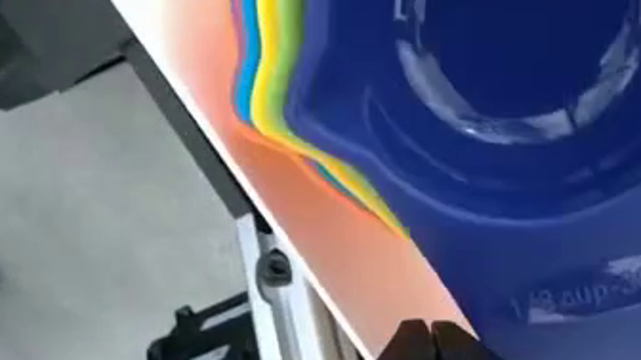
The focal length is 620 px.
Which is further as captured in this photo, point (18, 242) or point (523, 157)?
point (18, 242)

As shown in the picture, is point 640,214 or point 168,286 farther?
point 168,286

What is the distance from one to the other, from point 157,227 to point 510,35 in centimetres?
101.5

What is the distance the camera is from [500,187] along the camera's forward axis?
0.304 feet

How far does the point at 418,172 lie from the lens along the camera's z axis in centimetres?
9.4

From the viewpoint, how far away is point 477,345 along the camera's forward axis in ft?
0.294

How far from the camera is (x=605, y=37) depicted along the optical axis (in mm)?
86

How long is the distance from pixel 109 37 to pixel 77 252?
3.383 feet

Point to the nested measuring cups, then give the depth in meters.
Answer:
(571, 140), 0.091 meters

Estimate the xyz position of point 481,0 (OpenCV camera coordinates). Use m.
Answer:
(0.023, -0.025, 0.089)

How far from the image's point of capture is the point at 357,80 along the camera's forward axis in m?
0.091

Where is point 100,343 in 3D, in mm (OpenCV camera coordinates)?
(-412, 311, 1178)

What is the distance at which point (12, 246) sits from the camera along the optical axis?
112.1cm

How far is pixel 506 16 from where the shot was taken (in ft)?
0.291

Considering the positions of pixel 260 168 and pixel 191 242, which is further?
pixel 191 242

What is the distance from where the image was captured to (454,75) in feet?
0.305

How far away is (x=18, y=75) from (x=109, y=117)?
162mm
